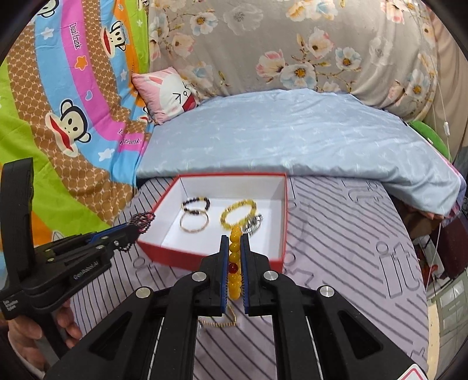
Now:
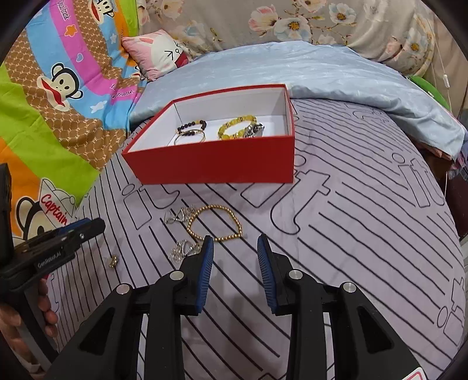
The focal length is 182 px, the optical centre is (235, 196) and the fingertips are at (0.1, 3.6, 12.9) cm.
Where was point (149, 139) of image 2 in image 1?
[158, 220]
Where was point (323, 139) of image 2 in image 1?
[315, 234]
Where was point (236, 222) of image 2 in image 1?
[232, 313]
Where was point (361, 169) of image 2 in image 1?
[343, 266]
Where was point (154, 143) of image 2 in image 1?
[162, 225]
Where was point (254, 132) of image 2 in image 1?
[253, 225]
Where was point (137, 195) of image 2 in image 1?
[148, 271]
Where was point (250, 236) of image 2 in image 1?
[242, 325]
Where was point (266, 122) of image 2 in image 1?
[264, 210]
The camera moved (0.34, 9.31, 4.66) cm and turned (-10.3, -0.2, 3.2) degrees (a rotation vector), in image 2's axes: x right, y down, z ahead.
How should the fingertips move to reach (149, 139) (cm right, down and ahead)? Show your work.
In image 1: (158, 220)
Lens distortion: too large to triangulate
Depth: about 27.7 cm
Right of the camera: about -14.7 cm
Down from the camera: about -9.8 cm
From the fingertips = (right, down, depth) - fingertips = (-14.7, -9.8, 27.7) - (0.1, 3.6, 12.9) = (-14.8, -13.4, 14.8) cm
Between the fingers? no
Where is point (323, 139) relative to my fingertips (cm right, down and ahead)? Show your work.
In image 1: (315, 234)
Lens distortion: too large to triangulate
Depth: about 24.8 cm
Right of the camera: about 13.8 cm
Down from the camera: about -8.8 cm
From the fingertips = (right, down, depth) - fingertips = (13.8, -8.8, 24.8) - (0.1, 3.6, 12.9) = (13.7, -12.4, 11.9) cm
Between the fingers? no
